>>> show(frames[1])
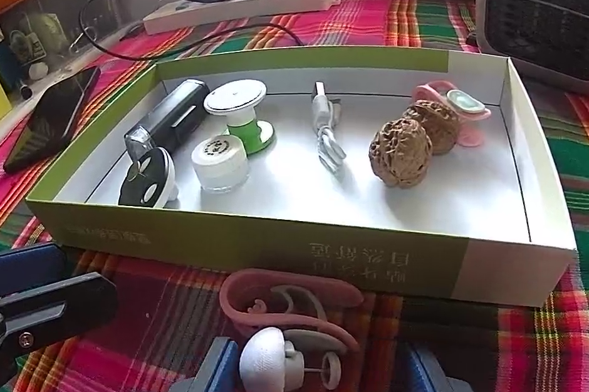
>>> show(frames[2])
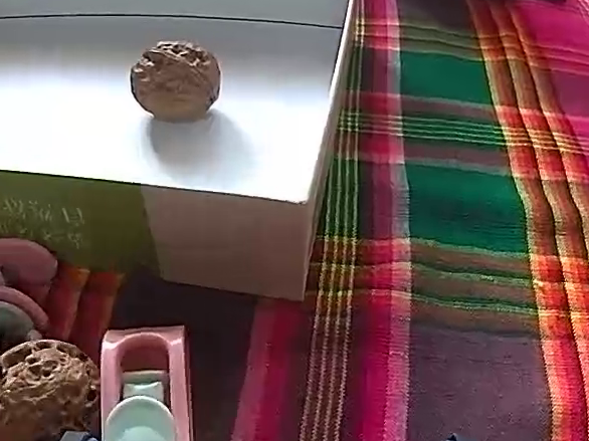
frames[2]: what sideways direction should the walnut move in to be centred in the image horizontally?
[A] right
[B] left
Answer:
A
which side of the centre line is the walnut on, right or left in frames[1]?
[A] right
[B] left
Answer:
A
